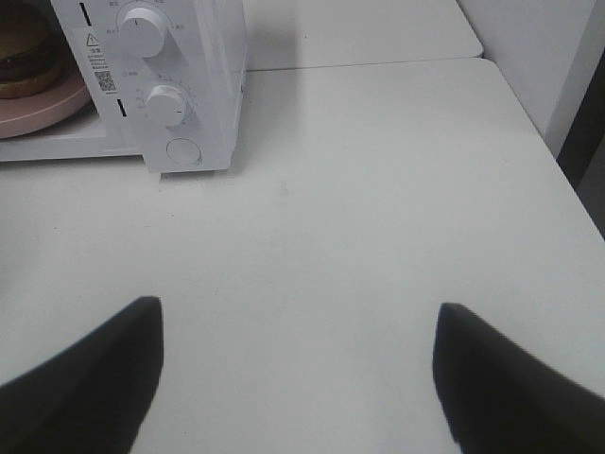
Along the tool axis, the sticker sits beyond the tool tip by 0.337 meters.
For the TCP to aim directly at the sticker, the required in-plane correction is 0.179 meters left and 0.066 meters up.
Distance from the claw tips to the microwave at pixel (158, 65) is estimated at 0.372 meters.
